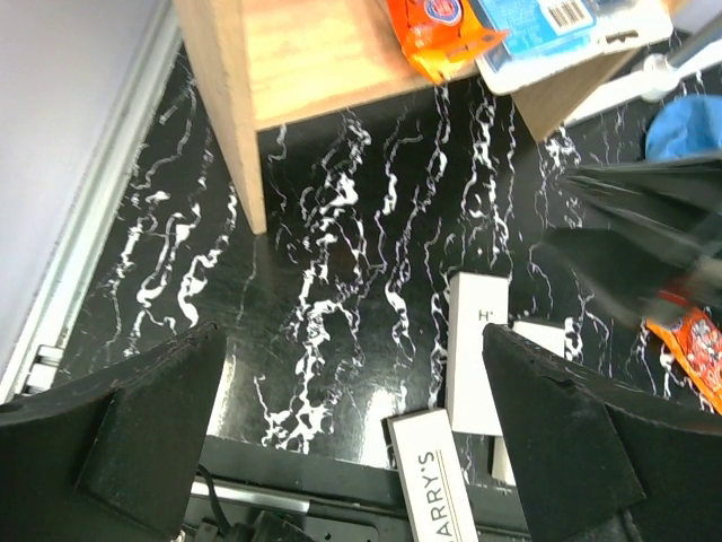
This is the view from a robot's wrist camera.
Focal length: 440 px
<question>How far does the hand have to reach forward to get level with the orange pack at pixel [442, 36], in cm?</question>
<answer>Estimated 23.4 centimeters.</answer>
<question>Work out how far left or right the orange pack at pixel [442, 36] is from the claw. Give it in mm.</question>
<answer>That's 55 millimeters to the right.</answer>
